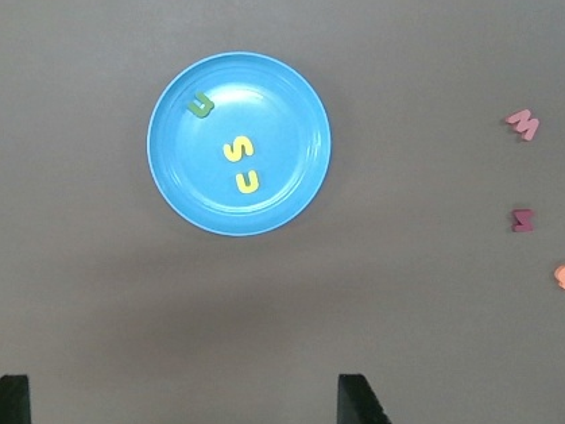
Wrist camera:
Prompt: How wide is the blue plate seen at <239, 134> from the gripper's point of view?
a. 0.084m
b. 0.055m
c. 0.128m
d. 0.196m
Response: d.

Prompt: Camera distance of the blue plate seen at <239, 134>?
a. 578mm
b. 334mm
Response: a.

